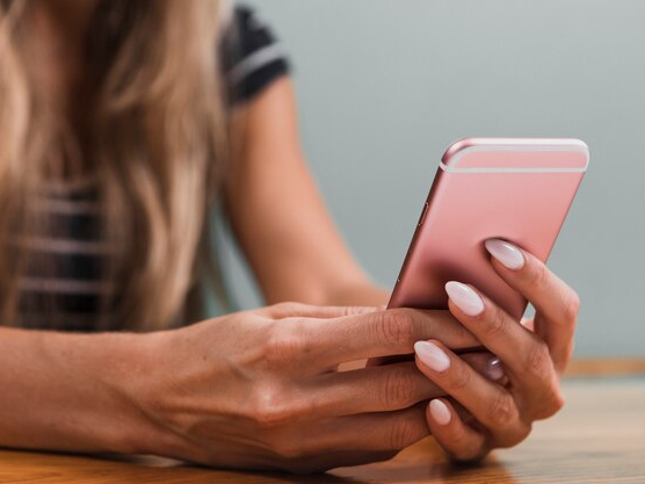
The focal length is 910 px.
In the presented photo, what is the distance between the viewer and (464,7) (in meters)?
1.95

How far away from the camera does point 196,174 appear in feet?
3.85

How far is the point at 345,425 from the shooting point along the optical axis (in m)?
0.52

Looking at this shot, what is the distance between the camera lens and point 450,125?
1.93 metres

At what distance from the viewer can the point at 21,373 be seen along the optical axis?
1.97 feet

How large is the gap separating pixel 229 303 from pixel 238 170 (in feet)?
0.60

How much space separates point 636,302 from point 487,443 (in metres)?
1.52

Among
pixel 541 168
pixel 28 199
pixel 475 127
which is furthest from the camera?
pixel 475 127

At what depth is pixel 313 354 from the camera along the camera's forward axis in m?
0.50

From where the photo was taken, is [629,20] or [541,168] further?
[629,20]

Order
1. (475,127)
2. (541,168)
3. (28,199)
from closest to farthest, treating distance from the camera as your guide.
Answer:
1. (541,168)
2. (28,199)
3. (475,127)

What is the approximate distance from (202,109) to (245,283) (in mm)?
691

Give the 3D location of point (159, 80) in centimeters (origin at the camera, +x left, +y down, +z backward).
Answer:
(21, -20, -115)

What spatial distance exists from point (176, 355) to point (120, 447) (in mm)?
80

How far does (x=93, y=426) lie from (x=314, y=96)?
4.49 ft

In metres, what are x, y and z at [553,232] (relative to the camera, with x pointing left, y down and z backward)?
(-0.13, -0.01, -0.52)

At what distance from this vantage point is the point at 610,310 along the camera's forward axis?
1964 mm

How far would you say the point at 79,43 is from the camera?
1.23 meters

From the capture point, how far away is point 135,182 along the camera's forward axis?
1.15m

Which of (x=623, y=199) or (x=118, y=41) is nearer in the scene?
(x=118, y=41)

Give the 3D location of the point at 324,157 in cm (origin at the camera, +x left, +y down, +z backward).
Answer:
(0, -17, -188)

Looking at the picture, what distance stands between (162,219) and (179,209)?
2 centimetres

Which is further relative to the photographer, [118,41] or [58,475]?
[118,41]
